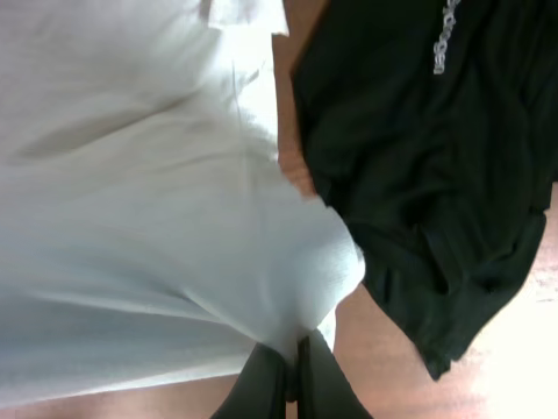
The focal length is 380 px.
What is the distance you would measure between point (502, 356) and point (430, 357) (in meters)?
0.07

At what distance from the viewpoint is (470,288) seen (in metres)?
0.32

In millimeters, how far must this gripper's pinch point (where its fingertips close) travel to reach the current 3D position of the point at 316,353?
21

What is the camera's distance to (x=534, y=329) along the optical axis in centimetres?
33.4

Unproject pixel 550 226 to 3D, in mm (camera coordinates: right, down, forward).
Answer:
(234, 15, 315)

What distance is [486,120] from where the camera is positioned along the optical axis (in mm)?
285

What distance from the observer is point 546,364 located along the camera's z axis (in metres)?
0.34

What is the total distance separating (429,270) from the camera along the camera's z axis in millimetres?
327

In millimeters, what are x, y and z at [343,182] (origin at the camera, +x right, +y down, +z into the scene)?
(56, -23, 323)

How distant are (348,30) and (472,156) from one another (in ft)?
0.47

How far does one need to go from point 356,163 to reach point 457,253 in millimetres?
110

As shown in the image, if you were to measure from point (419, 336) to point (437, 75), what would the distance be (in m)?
0.23

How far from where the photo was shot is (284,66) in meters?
0.33

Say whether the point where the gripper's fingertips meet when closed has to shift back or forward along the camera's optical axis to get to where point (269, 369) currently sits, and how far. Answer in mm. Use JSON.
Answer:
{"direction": "back", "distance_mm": 26}

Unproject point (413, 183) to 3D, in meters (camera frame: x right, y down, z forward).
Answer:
(0.111, -0.022, 0.308)

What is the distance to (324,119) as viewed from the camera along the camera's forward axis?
0.32m

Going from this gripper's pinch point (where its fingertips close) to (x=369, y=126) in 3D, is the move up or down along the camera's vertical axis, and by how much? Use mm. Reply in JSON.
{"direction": "up", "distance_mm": 104}

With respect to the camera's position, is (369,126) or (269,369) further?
(369,126)

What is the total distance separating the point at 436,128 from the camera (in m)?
0.30

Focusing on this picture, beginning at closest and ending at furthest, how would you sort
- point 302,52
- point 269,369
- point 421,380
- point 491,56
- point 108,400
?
point 269,369 < point 491,56 < point 302,52 < point 421,380 < point 108,400

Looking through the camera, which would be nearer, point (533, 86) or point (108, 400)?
point (533, 86)

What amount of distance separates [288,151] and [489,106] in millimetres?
166

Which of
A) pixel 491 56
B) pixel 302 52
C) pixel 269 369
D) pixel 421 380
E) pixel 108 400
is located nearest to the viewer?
pixel 269 369

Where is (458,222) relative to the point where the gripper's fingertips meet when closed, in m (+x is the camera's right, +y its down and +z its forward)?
(0.142, -0.024, 0.205)

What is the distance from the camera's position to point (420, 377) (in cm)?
36.1

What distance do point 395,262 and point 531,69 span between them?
7.22 inches

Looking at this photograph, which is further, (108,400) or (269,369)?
(108,400)
